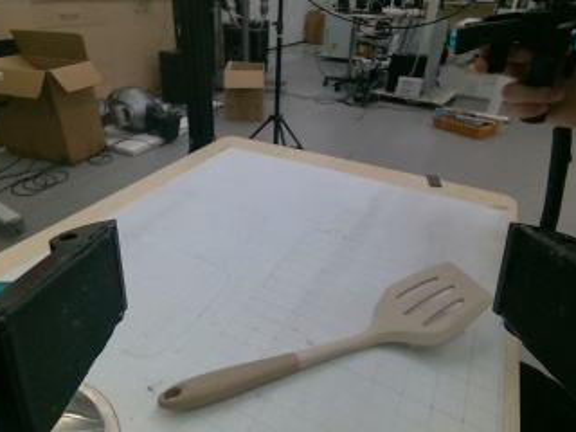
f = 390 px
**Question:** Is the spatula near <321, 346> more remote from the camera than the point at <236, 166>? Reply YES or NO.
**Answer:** NO

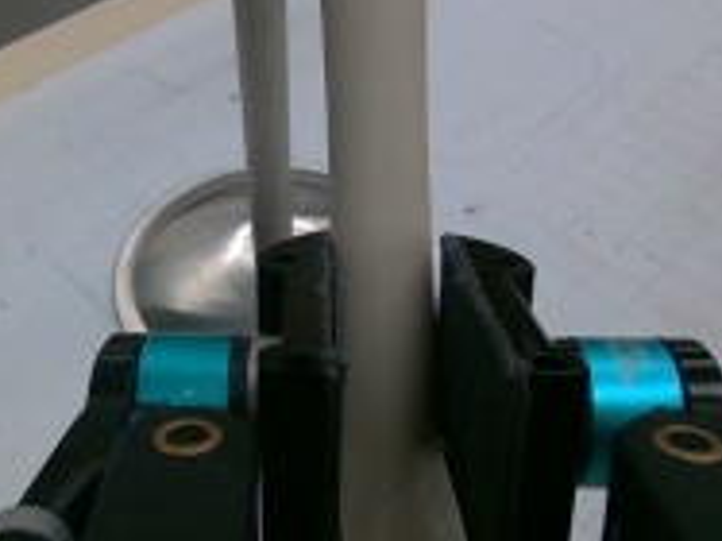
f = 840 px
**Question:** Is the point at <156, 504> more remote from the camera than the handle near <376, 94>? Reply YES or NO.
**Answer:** NO

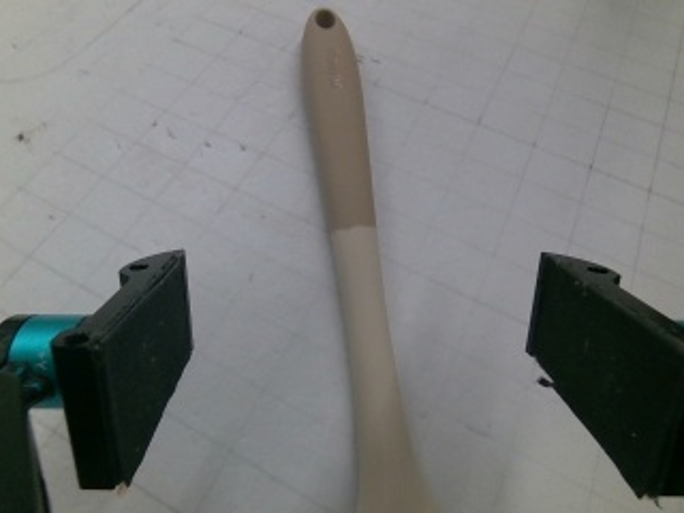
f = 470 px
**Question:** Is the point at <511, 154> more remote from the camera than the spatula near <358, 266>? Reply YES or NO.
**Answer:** YES

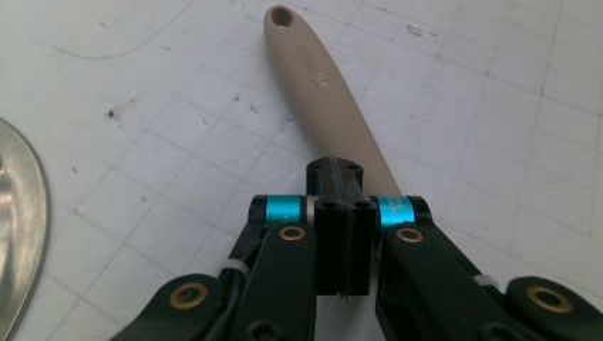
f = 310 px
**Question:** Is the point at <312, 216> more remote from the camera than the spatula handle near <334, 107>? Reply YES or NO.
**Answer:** NO

